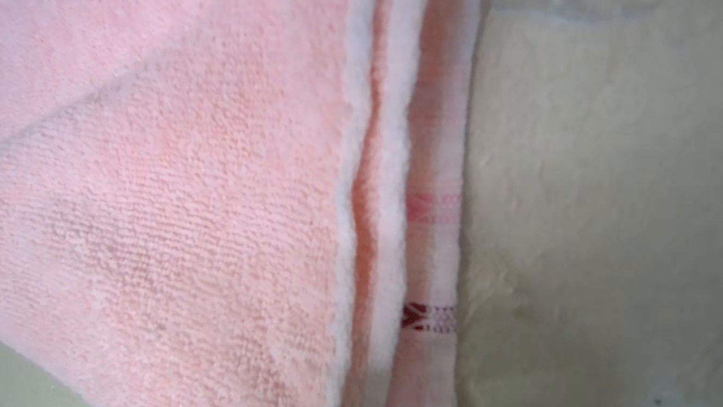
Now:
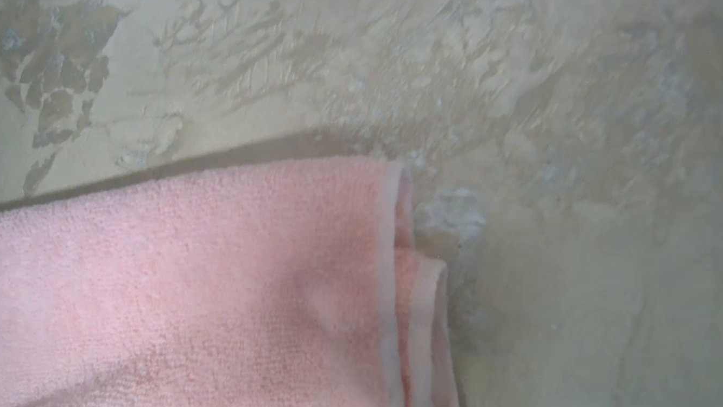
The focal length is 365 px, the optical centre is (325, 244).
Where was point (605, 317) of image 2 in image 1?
out of view
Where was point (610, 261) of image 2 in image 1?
out of view
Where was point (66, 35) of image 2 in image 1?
out of view
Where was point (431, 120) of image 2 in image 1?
out of view
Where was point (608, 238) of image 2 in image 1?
out of view
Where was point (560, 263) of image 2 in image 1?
out of view
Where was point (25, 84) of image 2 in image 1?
out of view
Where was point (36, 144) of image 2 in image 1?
out of view
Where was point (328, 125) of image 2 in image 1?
out of view
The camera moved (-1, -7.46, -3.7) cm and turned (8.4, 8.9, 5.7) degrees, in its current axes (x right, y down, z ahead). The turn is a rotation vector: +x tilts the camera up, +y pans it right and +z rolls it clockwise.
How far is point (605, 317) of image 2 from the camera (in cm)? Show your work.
Same point in image 1: out of view, so can't triangulate
Estimated depth ≈ 12.0 cm
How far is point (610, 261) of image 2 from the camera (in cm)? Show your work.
Same point in image 1: out of view, so can't triangulate
Estimated depth ≈ 12.1 cm
